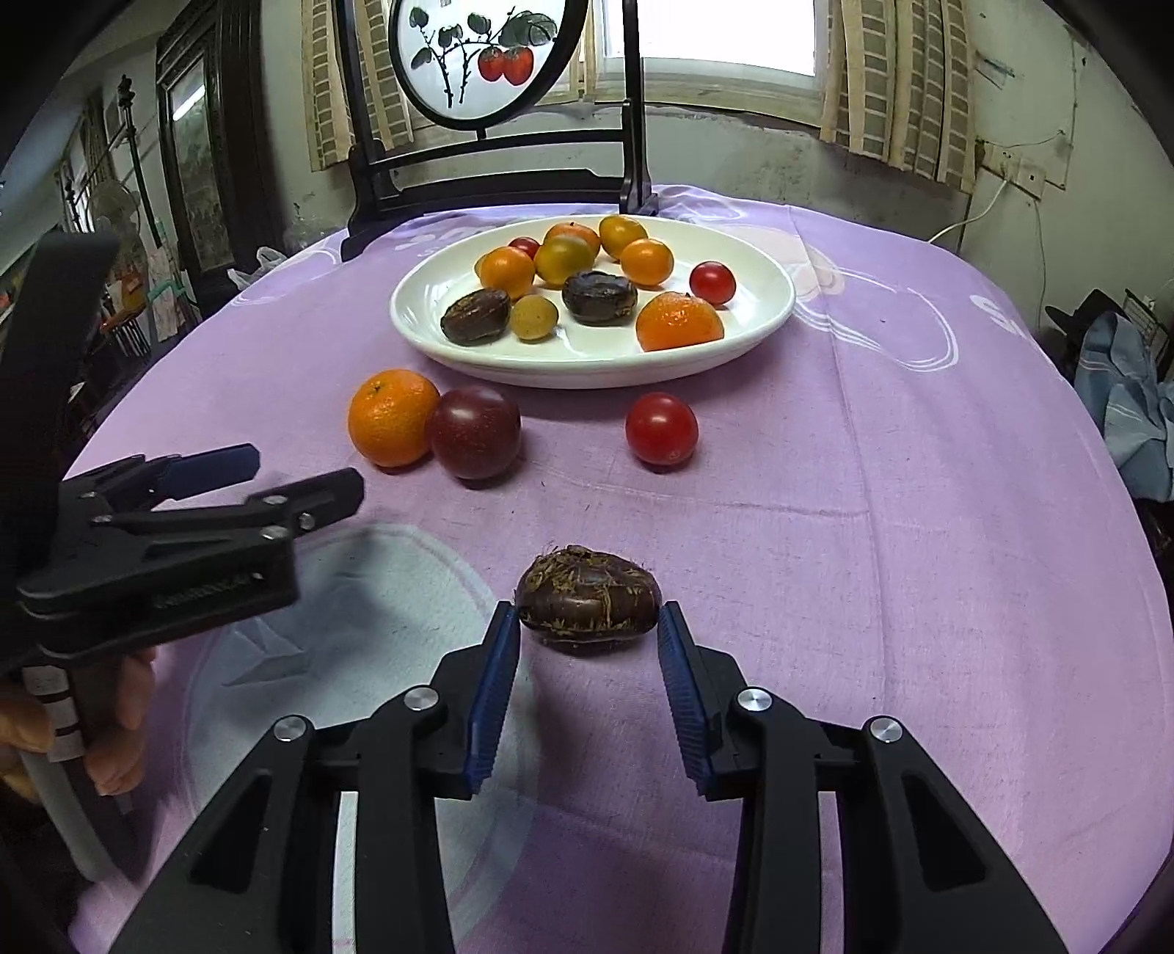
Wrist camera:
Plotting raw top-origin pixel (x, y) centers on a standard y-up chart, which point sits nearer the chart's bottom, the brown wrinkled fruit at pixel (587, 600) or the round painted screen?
the round painted screen

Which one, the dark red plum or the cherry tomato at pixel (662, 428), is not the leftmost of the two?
the cherry tomato

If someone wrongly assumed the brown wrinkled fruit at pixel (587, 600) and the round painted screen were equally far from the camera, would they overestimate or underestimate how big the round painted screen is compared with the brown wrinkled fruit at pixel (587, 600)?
underestimate

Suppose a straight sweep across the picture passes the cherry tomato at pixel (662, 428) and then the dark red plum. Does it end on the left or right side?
left

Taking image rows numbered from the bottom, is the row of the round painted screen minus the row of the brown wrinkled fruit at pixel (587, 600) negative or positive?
positive

